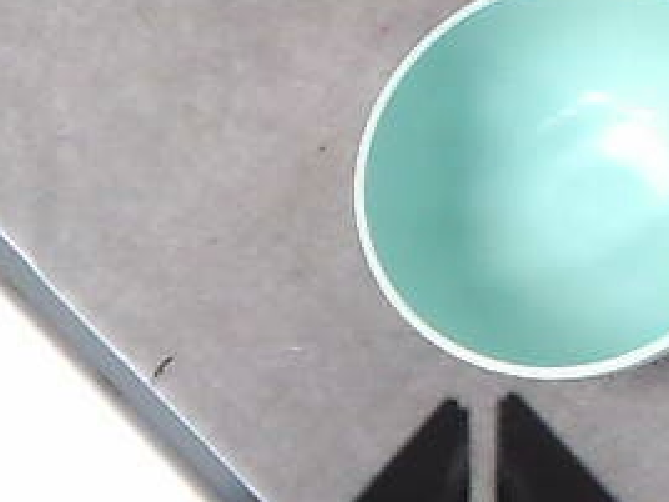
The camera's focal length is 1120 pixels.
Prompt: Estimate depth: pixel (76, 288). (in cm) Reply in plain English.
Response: Measured from the camera, pixel (76, 288) is 42.3 centimetres away.

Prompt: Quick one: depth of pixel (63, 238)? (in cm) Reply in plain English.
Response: The picture puts pixel (63, 238) at a depth of 43.2 centimetres.

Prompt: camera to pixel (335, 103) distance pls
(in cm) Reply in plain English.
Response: In this image, the depth of pixel (335, 103) is roughly 40.5 centimetres.

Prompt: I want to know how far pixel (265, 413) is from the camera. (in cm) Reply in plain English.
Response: The estimated depth of pixel (265, 413) from the camera is 37.8 centimetres.

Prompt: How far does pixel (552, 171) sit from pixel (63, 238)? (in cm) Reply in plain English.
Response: Measured in 3D, the distance from pixel (63, 238) to pixel (552, 171) is 18.6 centimetres.

